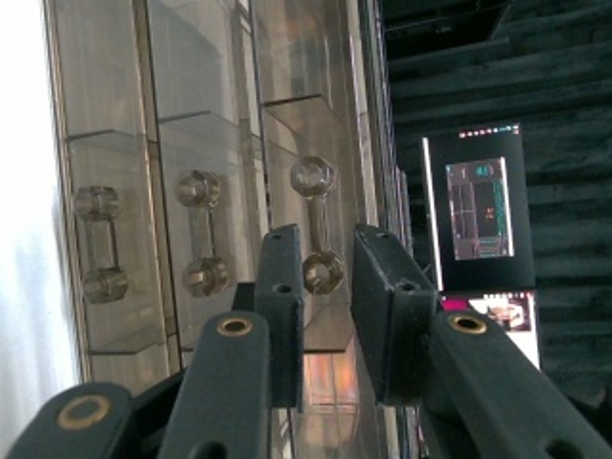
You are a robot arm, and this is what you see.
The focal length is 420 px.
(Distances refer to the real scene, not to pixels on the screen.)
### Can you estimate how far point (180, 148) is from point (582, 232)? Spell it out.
One hundred eighty-eight centimetres.

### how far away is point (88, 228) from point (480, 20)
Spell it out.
One hundred forty-eight centimetres.

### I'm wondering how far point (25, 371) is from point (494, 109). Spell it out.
One hundred eighty centimetres.

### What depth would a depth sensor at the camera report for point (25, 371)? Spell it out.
Twelve centimetres.

